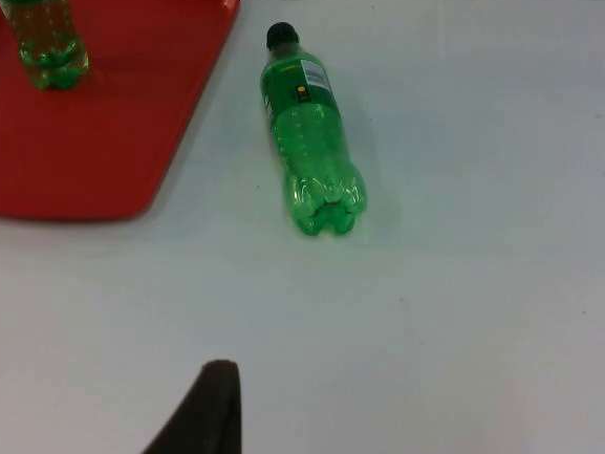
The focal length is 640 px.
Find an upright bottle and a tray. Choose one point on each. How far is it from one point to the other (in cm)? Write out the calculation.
Upright bottle: at (40, 22), depth ≈ 56.0 cm
Tray: at (123, 116), depth ≈ 58.8 cm
Difference in the image plane ≈ 10.0 cm
Depth difference = 58.8 - 56.0 = 2.8 cm
Straight-line distance = √(difference in the image plane² + depth difference²) = √(10.0² + 2.8²) = 10.4 cm
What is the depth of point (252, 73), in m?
0.628
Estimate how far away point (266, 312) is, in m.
0.453
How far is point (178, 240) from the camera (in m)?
0.497
